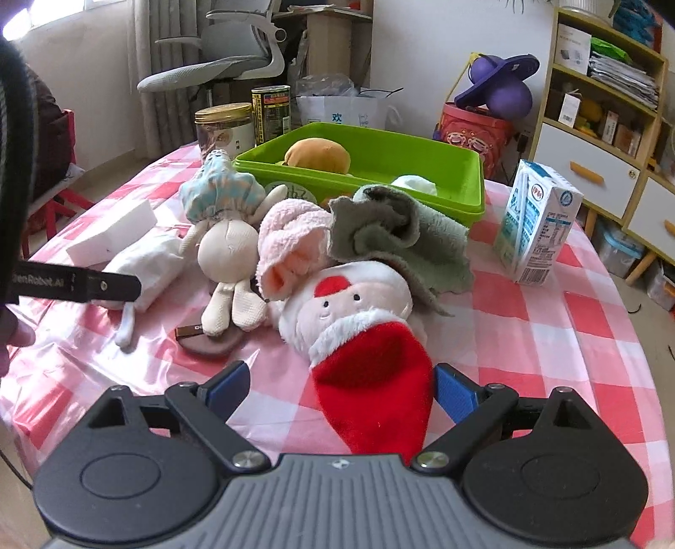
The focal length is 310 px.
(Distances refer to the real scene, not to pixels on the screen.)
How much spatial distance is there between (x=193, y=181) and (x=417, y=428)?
0.254 m

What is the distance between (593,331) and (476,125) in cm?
91.4

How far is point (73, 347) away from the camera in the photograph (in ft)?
0.619

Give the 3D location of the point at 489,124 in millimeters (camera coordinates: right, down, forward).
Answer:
(501, -564, 861)

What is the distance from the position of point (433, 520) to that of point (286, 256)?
5.87 inches

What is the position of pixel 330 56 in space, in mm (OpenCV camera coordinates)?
(-44, -1056, 1115)

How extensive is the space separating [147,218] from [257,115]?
211 mm

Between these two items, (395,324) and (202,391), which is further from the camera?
(395,324)

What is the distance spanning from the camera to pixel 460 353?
0.682 feet

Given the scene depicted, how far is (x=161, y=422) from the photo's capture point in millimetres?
76

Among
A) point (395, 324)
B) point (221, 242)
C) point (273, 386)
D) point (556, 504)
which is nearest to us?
point (556, 504)

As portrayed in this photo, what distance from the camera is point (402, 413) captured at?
119 mm

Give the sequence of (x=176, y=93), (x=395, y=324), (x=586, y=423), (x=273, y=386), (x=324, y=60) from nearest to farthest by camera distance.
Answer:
(x=586, y=423)
(x=395, y=324)
(x=273, y=386)
(x=324, y=60)
(x=176, y=93)

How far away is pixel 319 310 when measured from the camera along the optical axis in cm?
15.6

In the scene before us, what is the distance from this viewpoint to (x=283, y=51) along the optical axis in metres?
0.999

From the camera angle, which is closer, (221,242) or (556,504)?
(556,504)

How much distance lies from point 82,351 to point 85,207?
1.044m

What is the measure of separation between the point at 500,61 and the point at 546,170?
88.8 cm

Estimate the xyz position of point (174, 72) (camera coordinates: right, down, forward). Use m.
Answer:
(-0.600, -0.800, 0.810)

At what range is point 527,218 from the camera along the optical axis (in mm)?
246

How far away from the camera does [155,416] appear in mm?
75

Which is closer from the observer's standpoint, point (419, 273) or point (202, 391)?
point (202, 391)

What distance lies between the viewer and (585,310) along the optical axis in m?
0.244
